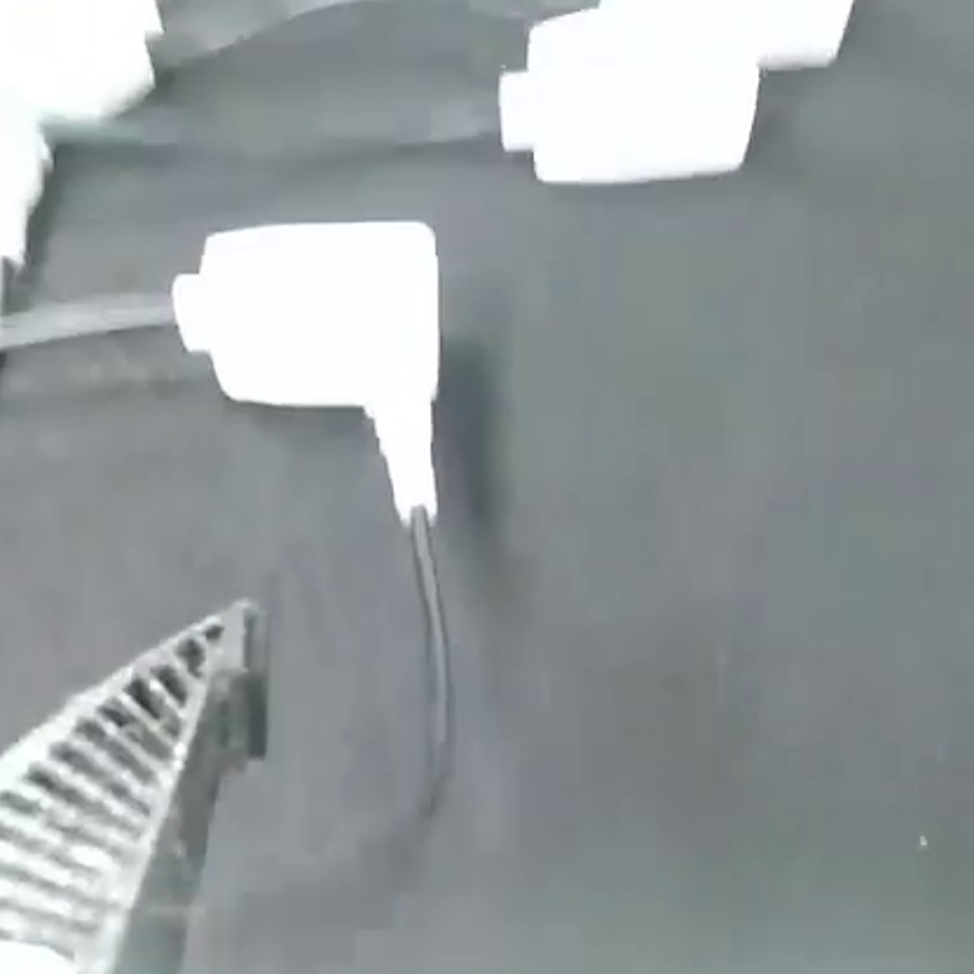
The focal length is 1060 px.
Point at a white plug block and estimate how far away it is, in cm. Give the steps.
Location: (633, 92)
Endpoints: (502, 76), (757, 76)
Size in pixels = 757 - 502 = 255 px
True size ≈ 5.5 cm
Distance from the camera = focal length · true size / size in pixels = 1060 · 5.5 / 255 = 22.9 cm
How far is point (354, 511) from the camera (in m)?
0.22
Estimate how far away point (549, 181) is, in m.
0.24
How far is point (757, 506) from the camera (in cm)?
20.3
